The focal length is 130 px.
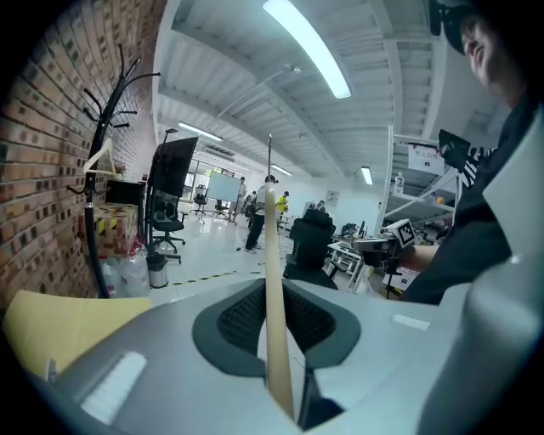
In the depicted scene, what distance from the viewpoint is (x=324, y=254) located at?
1449 millimetres

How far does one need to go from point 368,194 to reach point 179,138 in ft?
22.23

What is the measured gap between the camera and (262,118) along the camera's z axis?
2.36m

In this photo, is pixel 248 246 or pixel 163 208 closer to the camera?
pixel 163 208

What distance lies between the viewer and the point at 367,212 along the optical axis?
3577mm

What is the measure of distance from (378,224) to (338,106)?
6.414ft

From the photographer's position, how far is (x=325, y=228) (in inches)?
56.11

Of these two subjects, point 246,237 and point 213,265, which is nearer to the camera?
point 213,265

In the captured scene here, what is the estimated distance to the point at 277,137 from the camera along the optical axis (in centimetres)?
307.8

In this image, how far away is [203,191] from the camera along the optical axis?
187.14 inches

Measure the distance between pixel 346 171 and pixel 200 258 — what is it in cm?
476.1

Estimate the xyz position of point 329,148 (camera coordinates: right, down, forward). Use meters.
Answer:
(1.434, -1.677, 2.744)

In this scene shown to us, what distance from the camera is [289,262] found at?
1418 millimetres

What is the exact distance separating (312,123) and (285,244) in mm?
3112

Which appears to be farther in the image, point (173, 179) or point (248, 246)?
point (248, 246)

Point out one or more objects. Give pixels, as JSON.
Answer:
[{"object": "coat rack", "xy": [87, 204]}]

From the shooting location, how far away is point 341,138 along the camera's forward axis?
2302 mm

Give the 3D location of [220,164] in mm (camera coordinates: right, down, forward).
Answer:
(-2014, -2148, 4820)
